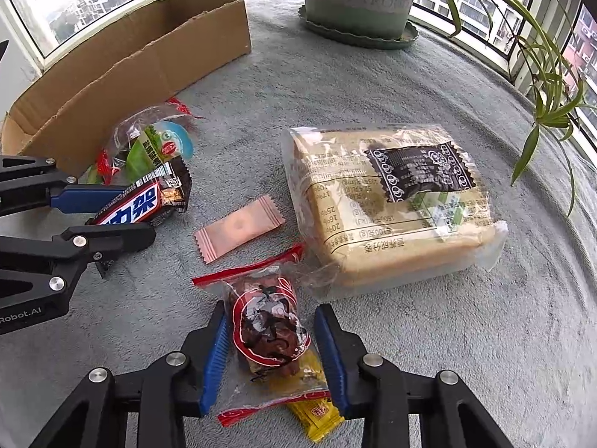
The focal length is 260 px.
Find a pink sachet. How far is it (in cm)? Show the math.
Position in the image: (240, 229)
Edges: (199, 249), (277, 208)
Span in pixels = sqrt((277 - 199)**2 + (249 - 208)**2) = 88 px
Real span ~ 4.9 cm
Depth = focal length * real span / span in pixels = 260 * 4.9 / 88 = 14.5 cm
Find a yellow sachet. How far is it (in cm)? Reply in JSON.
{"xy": [317, 413], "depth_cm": 10.0}
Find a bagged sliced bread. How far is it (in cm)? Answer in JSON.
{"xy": [389, 203], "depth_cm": 10.0}
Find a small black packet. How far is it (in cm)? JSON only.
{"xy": [419, 169], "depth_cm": 9.7}
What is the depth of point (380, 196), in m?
0.102
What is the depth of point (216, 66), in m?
0.203
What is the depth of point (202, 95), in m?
0.194
